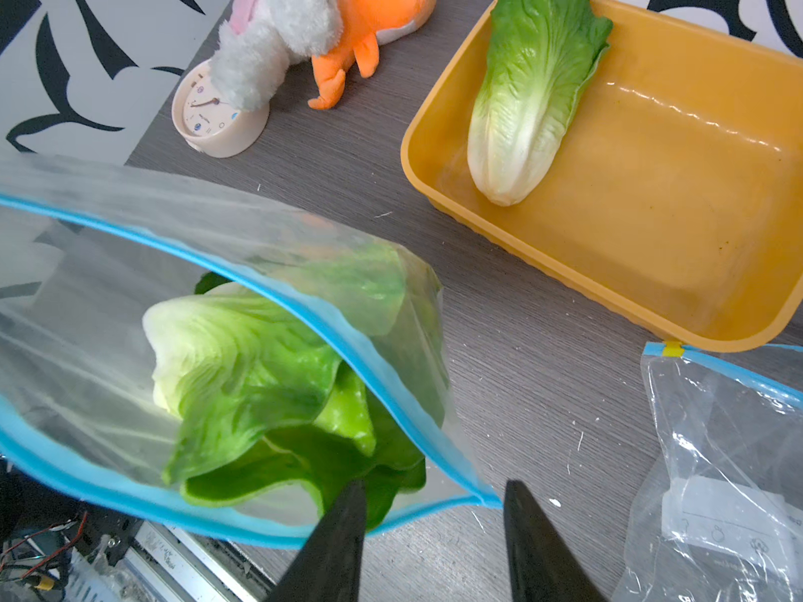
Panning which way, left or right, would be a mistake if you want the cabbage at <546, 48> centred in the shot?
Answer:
left
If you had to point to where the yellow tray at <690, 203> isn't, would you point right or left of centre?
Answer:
left
